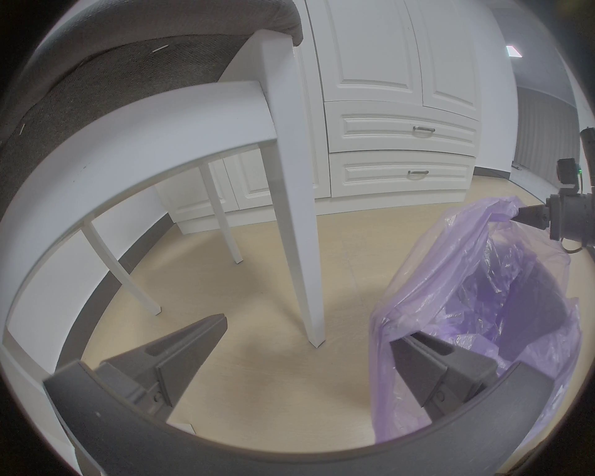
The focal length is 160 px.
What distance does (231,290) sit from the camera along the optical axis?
43.9cm

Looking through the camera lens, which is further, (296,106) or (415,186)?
(415,186)

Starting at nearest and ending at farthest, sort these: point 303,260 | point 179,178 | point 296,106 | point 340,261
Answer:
1. point 296,106
2. point 303,260
3. point 340,261
4. point 179,178

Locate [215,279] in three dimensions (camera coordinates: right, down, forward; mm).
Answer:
(-265, 133, 480)

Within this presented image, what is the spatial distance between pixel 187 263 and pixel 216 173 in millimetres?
385

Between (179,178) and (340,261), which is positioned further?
(179,178)

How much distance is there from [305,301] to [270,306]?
0.766 ft

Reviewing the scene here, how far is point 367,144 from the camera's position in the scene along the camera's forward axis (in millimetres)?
514

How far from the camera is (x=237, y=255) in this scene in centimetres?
51.9

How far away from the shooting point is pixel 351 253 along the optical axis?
1.612 ft

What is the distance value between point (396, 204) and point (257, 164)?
639 millimetres

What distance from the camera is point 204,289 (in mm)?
450

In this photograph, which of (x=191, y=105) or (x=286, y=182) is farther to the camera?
(x=286, y=182)

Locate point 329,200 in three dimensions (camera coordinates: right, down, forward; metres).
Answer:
(0.138, -0.165, 0.674)

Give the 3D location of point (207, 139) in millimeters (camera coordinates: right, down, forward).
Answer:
(-43, -47, 63)

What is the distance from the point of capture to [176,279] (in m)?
0.504

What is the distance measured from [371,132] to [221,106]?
2.016 ft

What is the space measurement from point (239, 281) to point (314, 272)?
37.3 centimetres

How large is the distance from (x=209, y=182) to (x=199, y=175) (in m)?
0.311

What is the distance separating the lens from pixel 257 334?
32.2 cm

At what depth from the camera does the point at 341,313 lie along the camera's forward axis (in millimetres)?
339

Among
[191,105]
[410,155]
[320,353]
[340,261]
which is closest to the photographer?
[191,105]

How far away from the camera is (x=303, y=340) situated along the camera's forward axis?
301 millimetres
